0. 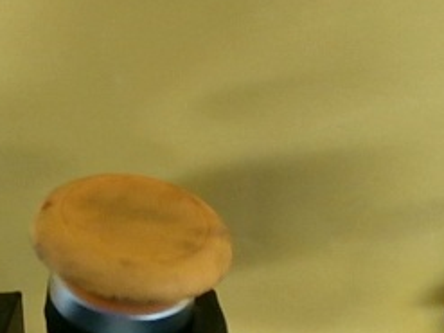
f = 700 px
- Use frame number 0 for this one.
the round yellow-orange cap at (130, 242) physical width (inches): 1.5
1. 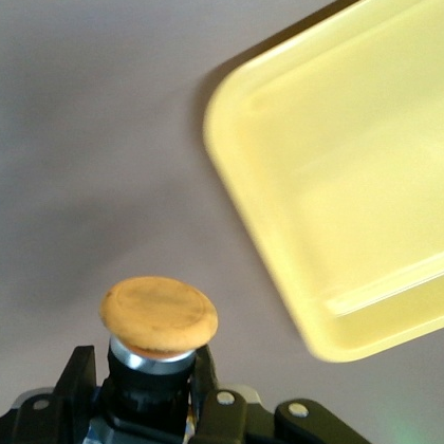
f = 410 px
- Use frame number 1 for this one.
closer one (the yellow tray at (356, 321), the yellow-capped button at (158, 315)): yellow-capped button
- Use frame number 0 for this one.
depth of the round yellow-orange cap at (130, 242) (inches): 5.2
